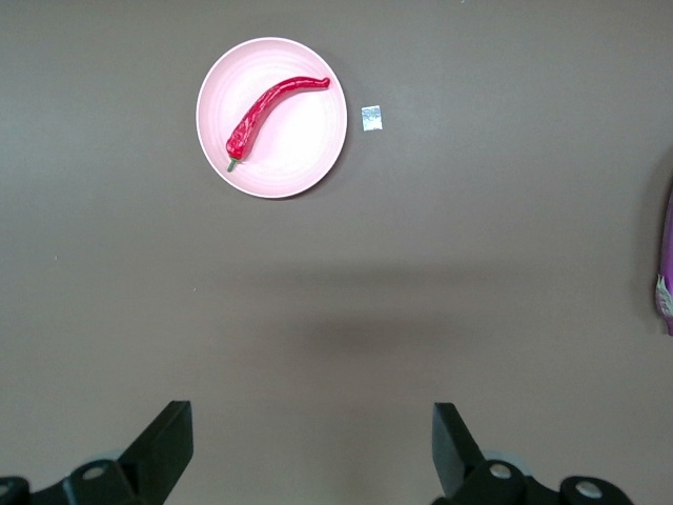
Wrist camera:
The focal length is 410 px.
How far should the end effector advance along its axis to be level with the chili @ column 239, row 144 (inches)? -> 15.0 in.
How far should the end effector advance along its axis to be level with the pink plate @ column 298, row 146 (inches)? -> 15.5 in.
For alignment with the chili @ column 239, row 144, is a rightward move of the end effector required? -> No.
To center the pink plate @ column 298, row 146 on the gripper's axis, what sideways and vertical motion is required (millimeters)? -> Left: 46 mm, then up: 175 mm.
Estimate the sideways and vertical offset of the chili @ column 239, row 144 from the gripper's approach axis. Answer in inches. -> Left: 4.8 in, then up: 6.9 in.
